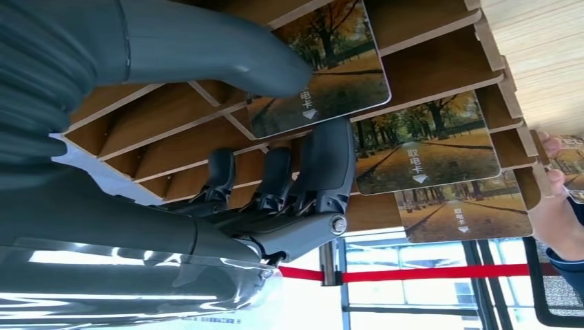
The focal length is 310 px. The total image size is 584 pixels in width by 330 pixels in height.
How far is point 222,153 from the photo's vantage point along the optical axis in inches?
6.38

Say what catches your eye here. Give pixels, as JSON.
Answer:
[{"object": "card", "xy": [317, 72]}]
